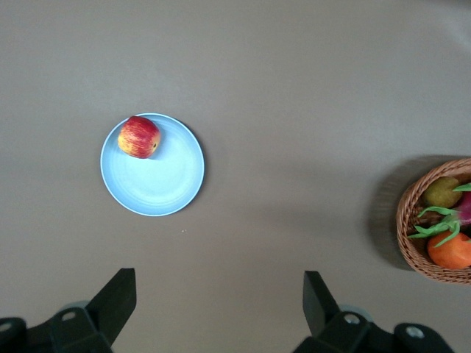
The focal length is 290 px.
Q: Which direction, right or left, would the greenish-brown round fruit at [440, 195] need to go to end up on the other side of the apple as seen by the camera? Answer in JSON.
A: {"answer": "left"}
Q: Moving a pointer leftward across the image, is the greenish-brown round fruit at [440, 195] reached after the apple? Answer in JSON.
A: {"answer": "no"}
